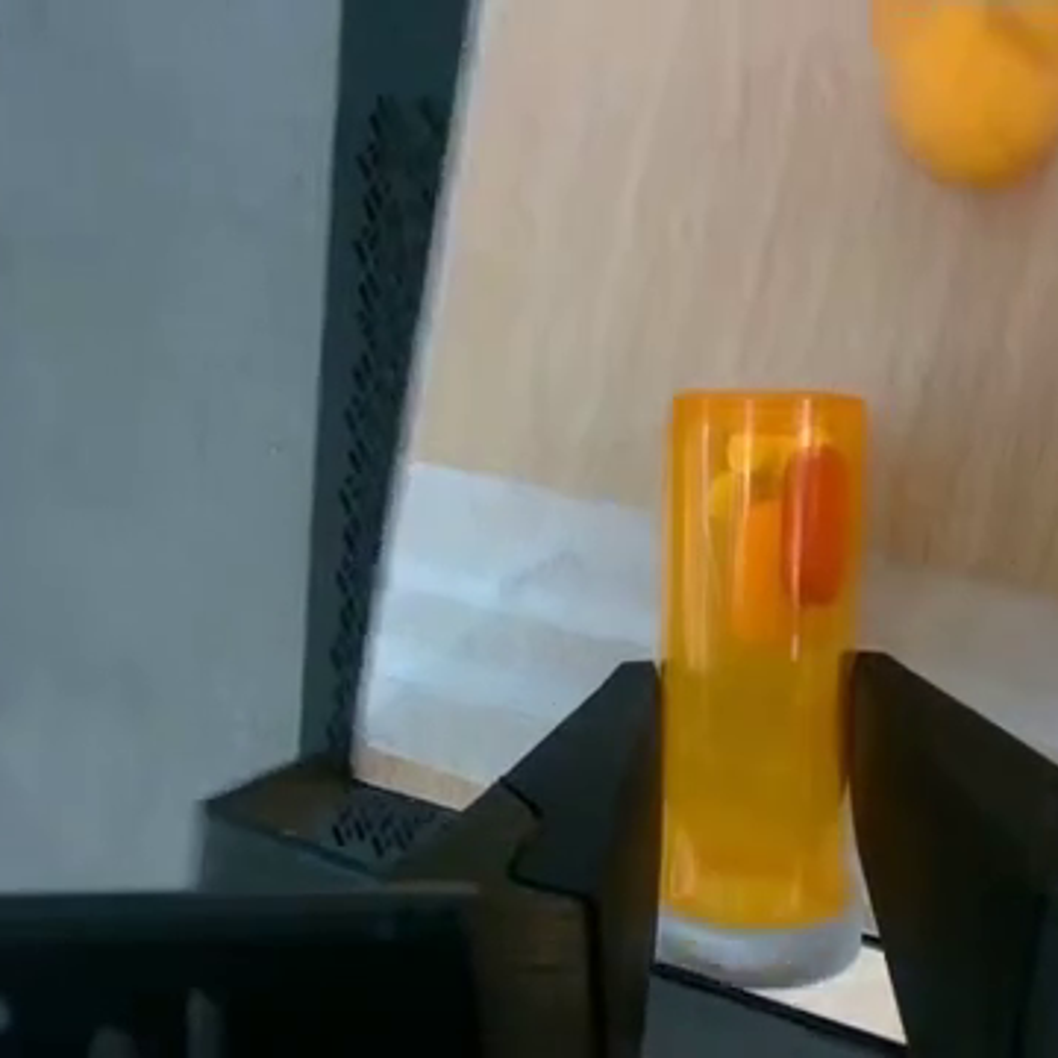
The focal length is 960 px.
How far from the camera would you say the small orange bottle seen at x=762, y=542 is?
0.096 m.
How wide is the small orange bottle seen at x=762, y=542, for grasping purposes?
0.019 m.
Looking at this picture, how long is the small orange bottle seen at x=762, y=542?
0.061 m.
